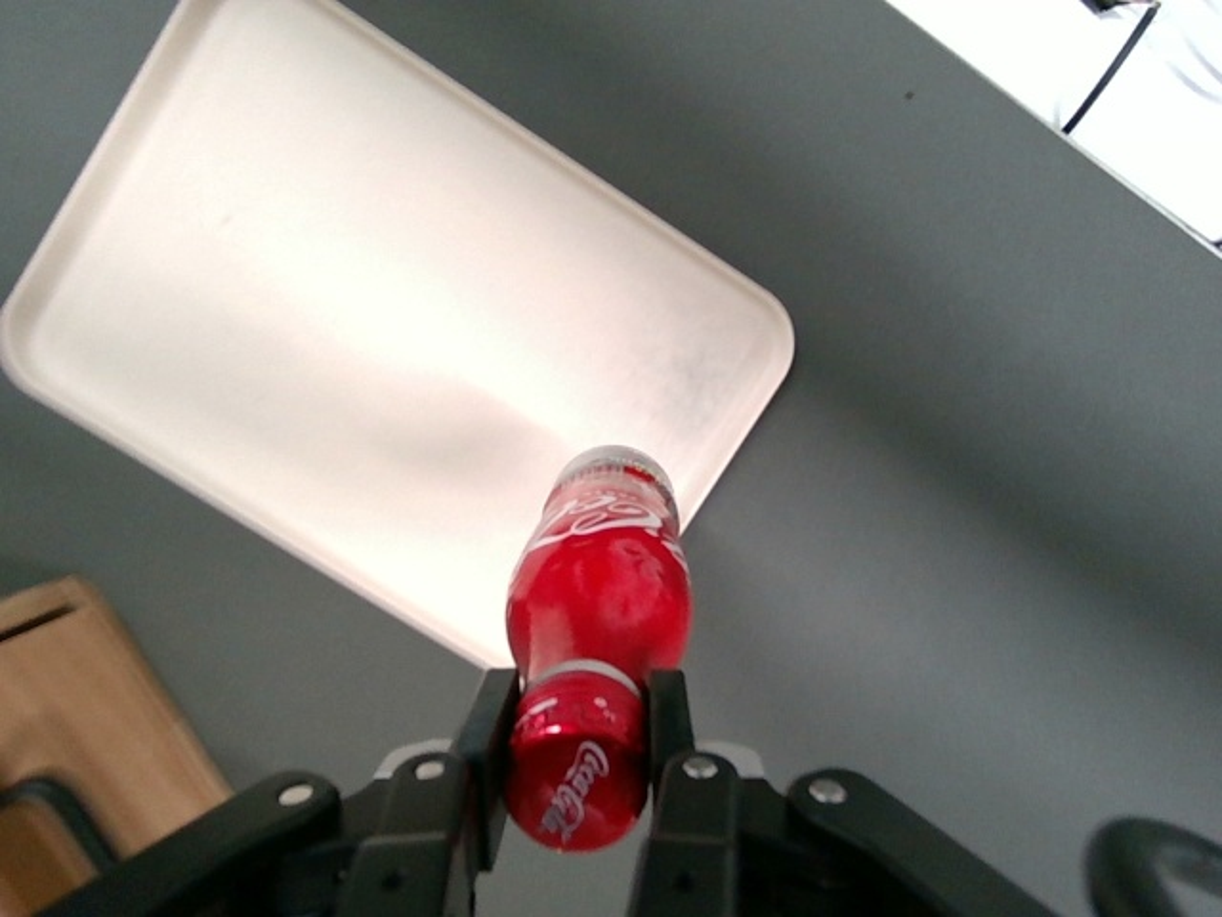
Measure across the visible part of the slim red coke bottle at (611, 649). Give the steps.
Real size ~ 4.0 cm
Edge pixels: (510, 648), (684, 650)
Size in the image = sqrt((684 - 510)**2 + (650 - 648)**2) = 174 px
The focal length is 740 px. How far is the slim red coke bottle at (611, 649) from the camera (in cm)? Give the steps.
Depth = focal length * real size / size in the image = 740 * 4.0 / 174 = 17.0 cm
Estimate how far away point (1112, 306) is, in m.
0.437
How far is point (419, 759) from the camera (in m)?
0.111
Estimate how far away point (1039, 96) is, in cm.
42.4
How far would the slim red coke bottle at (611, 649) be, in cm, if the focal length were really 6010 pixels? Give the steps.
Depth = focal length * real size / size in the image = 6010 * 4.0 / 174 = 138.2 cm
